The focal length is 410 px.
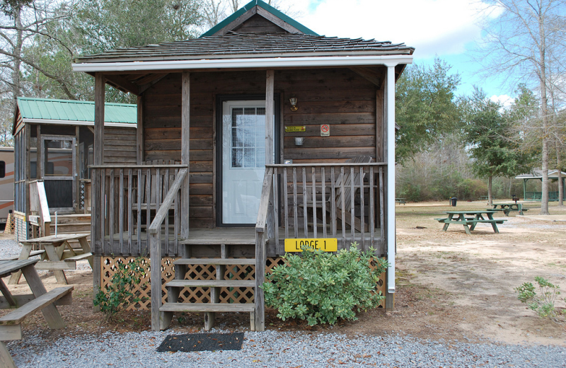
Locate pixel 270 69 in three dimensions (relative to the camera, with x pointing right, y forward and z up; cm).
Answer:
(-14, 477, 133)

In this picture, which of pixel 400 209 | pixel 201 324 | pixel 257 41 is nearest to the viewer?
pixel 201 324

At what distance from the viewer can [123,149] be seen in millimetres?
11148

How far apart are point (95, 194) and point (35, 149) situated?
924cm

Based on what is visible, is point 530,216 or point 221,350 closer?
point 221,350

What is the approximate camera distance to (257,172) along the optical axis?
626 centimetres

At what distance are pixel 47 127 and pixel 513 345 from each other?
446 inches

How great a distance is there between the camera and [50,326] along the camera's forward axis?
159 inches

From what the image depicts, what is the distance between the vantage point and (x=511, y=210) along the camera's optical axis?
20844 mm

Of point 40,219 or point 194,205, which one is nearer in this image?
point 194,205

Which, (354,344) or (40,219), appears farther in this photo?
(40,219)

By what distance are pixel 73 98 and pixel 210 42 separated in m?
14.4

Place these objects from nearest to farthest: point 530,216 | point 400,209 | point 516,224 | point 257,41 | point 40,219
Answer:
point 257,41, point 40,219, point 516,224, point 530,216, point 400,209

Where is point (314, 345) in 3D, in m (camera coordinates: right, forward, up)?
(0.27, 3.51, -1.38)

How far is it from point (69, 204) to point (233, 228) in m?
7.10

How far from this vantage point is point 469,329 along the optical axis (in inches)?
154

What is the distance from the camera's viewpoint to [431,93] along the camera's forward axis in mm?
19109

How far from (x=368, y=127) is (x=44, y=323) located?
15.6 ft

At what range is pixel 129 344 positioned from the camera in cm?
360

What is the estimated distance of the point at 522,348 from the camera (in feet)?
11.3

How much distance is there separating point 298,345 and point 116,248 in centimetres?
243

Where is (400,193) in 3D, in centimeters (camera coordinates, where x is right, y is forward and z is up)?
(973, 3397, -79)

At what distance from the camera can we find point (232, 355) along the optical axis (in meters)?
3.32
